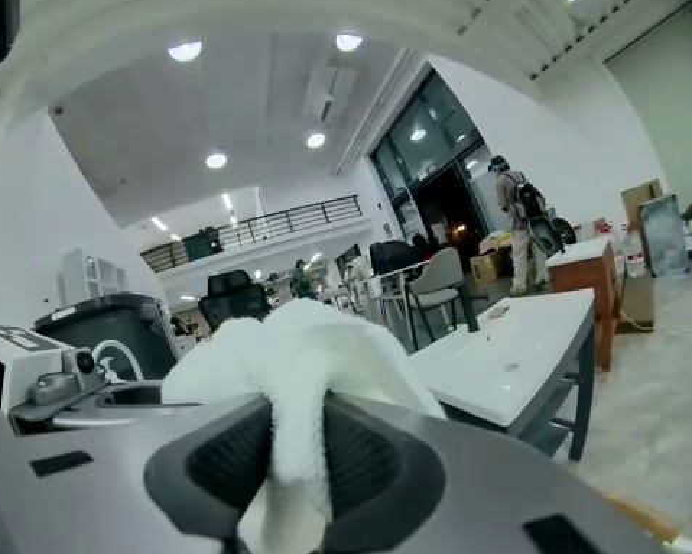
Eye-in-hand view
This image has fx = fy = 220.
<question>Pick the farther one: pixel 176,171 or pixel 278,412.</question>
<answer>My answer is pixel 176,171.</answer>
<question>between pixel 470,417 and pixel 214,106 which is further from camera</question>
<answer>Pixel 214,106, it's more distant.</answer>
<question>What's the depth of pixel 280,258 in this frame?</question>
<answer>6.01 metres.</answer>
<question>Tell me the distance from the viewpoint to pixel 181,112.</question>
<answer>Maybe 3.12 metres.</answer>
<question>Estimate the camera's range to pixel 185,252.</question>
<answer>Looks like 4.94 metres.</answer>
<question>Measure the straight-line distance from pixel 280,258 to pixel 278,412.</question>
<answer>About 6.22 metres apart.</answer>
